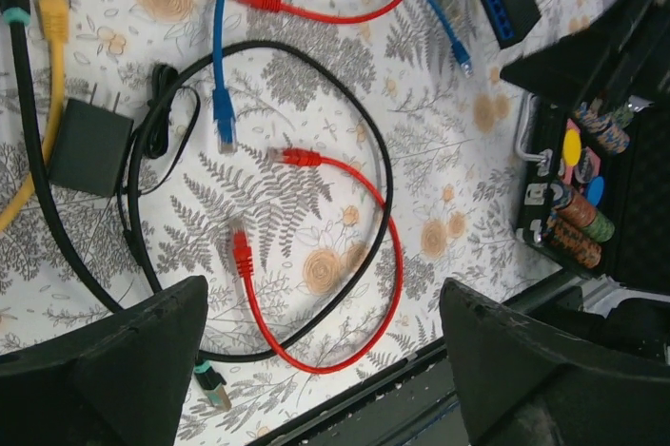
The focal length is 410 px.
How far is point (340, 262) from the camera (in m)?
0.367
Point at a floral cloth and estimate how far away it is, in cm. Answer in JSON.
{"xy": [8, 300], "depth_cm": 23.0}
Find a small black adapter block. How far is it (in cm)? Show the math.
Position in the image: (89, 154)
Endpoints: (79, 190), (102, 108)
Size in the image = √((102 − 79)² + (190 − 108)²) = 85 px
Actual size ≈ 4.9 cm
Distance = focal length × actual size ÷ size in the image = 410 × 4.9 ÷ 85 = 23.6 cm
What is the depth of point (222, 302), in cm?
30.4
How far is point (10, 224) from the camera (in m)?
0.230
